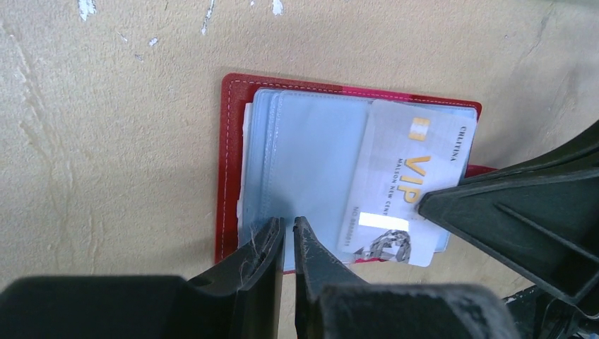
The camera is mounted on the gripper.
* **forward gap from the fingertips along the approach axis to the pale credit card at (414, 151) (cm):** 3.1
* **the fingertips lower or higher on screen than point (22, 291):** higher
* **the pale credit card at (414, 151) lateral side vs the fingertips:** right
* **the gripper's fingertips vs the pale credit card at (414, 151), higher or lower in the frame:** lower
